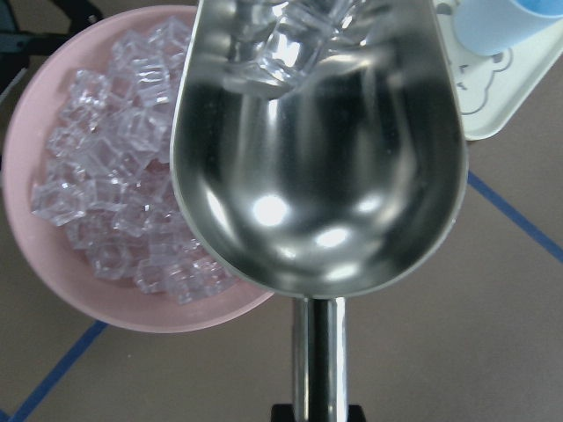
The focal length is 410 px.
Of the two, the point at (534, 179) and the point at (342, 40), the farther is the point at (534, 179).
Checking the point at (29, 251) against the point at (8, 370), the farther from the camera turns out to be the point at (8, 370).
Relative to the camera, the point at (91, 322) sits at a depth of 32.8 centimetres.
The camera sees the point at (359, 184) at a depth of 14.4 centimetres.
The estimated depth of the point at (313, 138) from the camera is 15.1 centimetres.
distance from the point at (342, 40) to the point at (313, 138) is roughly 4.1 centimetres
